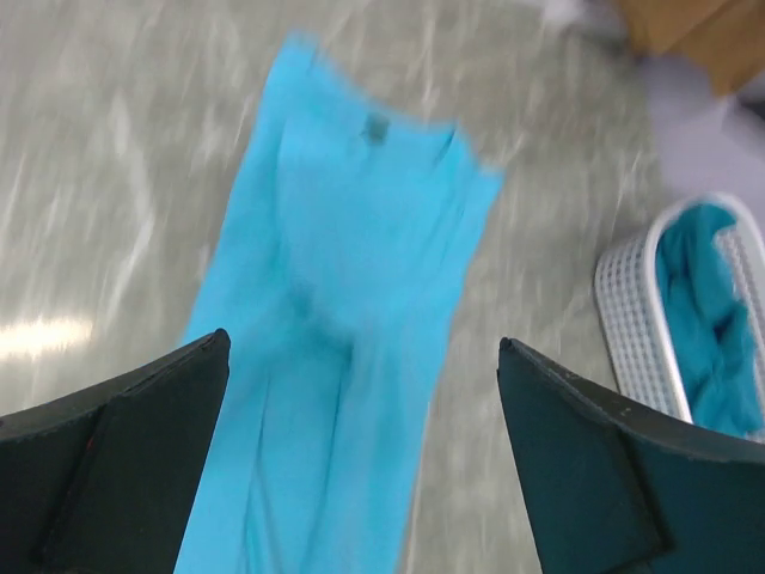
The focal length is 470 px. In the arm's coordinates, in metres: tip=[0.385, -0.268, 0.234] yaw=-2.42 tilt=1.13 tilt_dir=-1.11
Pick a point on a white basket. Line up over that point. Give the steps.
White basket: pixel (628, 295)
Going straight down, the gripper lands at: (227, 359)
Offset right in the picture ≈ 0.391 m
Offset up in the picture ≈ 0.075 m
Picture right, in the arm's axes = (cos(yaw), sin(yaw)) = (cos(-2.42), sin(-2.42)) = (-0.751, -0.661)
Picture up, in the arm's axes = (-sin(yaw), cos(yaw)) = (0.661, -0.751)
Move = offset right × picture right + offset up × picture up = 0.391 × (-0.751, -0.661) + 0.075 × (0.661, -0.751) = (-0.244, -0.315) m
Goal = tip + move = (0.385, -0.268) + (-0.244, -0.315) = (0.141, -0.583) m
Length of the move = √((-0.244)² + (-0.315)²) = 0.398 m
Already lined up (within 0.02 m)? 0.398 ≥ 0.02, so no
